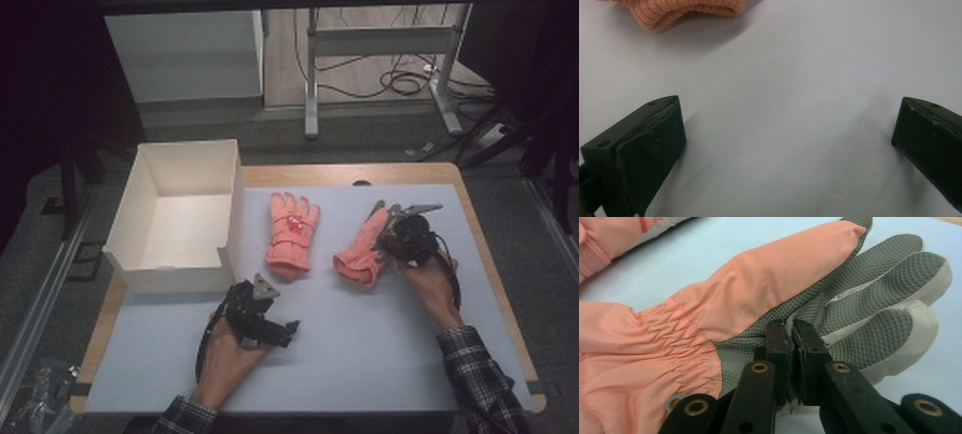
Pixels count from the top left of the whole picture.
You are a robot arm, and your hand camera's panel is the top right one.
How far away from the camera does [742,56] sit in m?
0.121

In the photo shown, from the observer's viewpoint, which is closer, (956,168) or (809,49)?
(956,168)

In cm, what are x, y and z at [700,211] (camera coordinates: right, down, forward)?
(-3.0, 4.4, 9.0)

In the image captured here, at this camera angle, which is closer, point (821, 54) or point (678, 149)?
point (678, 149)

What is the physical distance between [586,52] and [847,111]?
0.487ft

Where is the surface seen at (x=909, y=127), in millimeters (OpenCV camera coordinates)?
(45, 6, 67)

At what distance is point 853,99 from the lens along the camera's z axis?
0.361 feet

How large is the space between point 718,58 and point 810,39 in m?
0.054

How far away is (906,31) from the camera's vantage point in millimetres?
127

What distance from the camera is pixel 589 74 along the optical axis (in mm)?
116

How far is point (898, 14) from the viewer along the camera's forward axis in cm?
13.3

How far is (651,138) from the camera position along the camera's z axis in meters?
0.065

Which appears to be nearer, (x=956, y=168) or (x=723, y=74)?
(x=956, y=168)

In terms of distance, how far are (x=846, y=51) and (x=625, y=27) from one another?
0.132 m

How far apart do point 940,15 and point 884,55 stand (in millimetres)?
54

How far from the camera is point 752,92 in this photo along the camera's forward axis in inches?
4.40

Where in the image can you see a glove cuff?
(685, 9)

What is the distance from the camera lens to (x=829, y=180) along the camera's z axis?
0.094 meters
